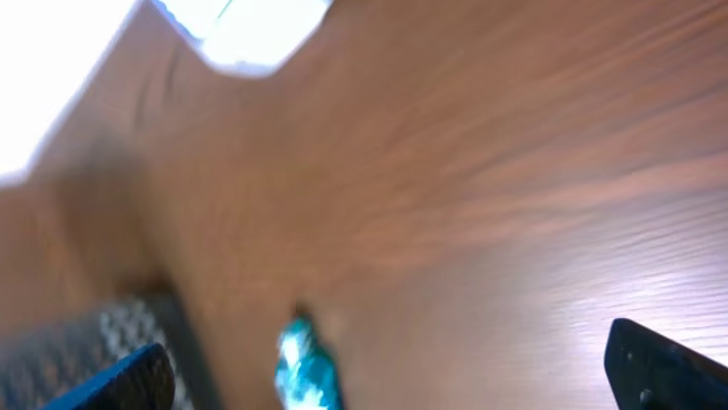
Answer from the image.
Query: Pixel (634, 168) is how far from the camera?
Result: 23.2 centimetres
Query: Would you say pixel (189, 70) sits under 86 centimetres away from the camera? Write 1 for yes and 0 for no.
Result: 1
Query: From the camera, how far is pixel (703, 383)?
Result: 6.8 centimetres
